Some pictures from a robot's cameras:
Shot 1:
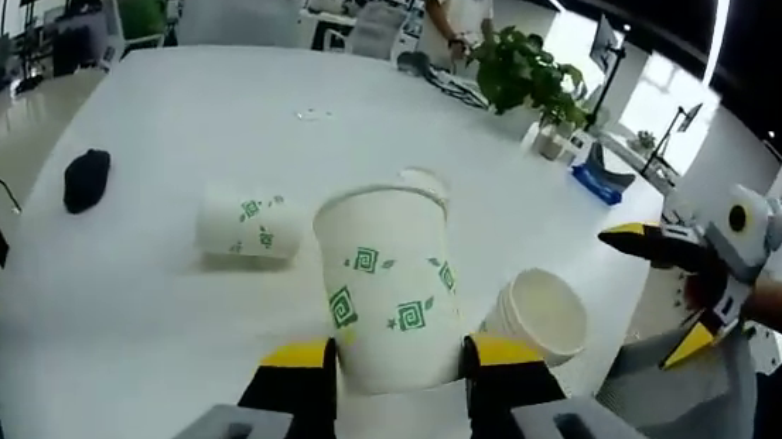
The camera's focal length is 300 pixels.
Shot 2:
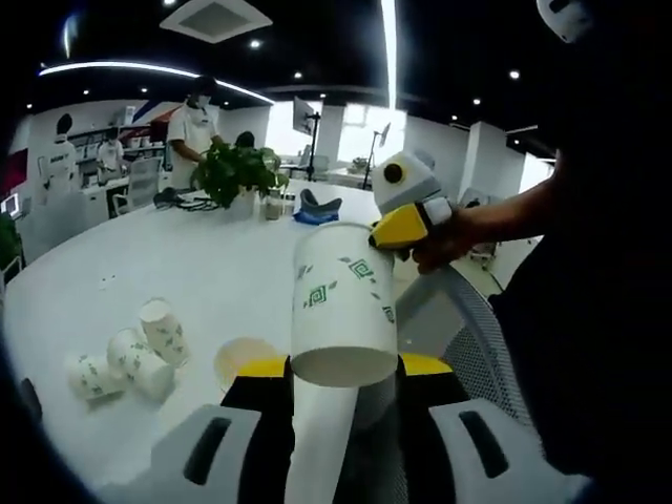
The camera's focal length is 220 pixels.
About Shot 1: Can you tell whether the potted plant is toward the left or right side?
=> right
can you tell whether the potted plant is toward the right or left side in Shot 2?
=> left
